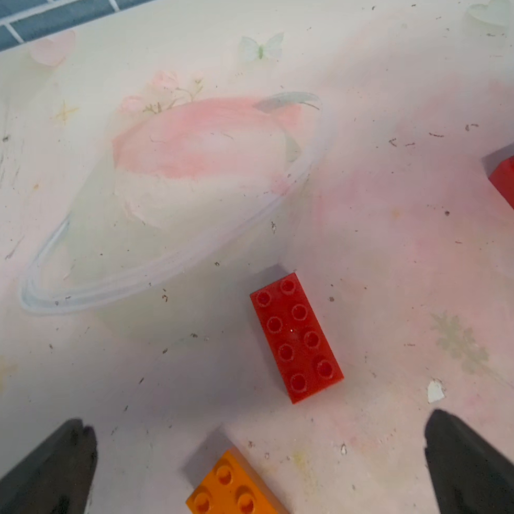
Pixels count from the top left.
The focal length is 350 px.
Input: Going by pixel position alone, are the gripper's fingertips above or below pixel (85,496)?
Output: above
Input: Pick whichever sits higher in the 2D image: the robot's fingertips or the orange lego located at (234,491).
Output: the robot's fingertips
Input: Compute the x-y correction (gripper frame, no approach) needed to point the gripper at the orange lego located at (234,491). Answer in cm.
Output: 1 centimetre left; 11 centimetres down
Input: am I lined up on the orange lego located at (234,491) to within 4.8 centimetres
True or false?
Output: false
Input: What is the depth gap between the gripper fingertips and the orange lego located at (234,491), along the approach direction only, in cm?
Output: ~4 centimetres
